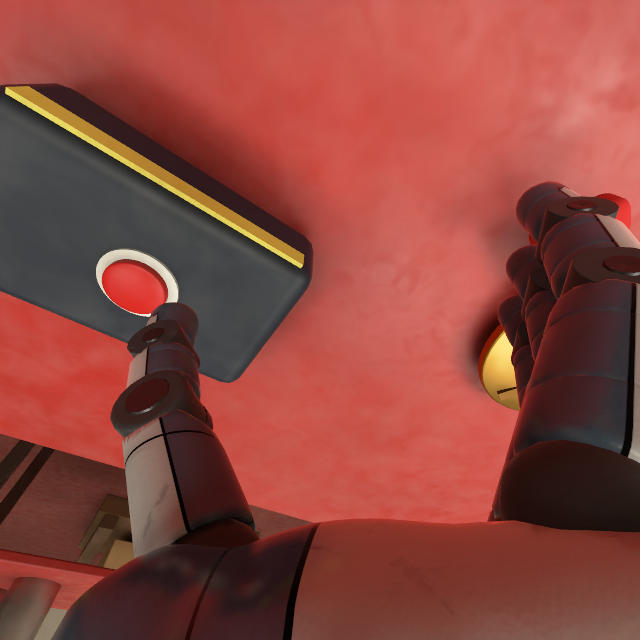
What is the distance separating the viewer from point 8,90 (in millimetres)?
155

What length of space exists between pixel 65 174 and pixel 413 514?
0.685 meters

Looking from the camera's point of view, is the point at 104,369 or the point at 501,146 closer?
the point at 501,146

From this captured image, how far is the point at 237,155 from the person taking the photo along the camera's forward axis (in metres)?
0.230

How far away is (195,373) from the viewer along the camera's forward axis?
4.34 inches

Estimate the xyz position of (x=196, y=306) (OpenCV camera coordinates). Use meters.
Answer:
(-0.087, -0.010, 0.226)

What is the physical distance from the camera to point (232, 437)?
44.7cm

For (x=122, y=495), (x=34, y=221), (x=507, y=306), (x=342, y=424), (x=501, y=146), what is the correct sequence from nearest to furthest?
1. (x=507, y=306)
2. (x=34, y=221)
3. (x=501, y=146)
4. (x=342, y=424)
5. (x=122, y=495)

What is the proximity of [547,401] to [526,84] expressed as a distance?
24.7 cm

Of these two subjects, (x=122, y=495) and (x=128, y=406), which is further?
(x=122, y=495)

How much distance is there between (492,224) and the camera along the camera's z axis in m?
0.259

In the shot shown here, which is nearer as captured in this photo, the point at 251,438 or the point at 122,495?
the point at 251,438

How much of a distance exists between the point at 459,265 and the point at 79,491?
3180mm

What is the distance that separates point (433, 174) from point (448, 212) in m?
0.033

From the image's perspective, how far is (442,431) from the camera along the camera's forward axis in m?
0.434

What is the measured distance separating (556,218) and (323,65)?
0.183 m

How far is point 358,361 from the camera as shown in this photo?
35.5cm

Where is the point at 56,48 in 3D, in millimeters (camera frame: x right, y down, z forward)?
(-161, -166, 195)

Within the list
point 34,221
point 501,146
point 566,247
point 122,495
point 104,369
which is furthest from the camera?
point 122,495

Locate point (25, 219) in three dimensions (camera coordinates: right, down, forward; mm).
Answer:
(-174, -60, 189)

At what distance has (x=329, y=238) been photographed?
268 mm

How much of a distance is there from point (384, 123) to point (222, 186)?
12.0 cm

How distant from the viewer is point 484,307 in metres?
0.309
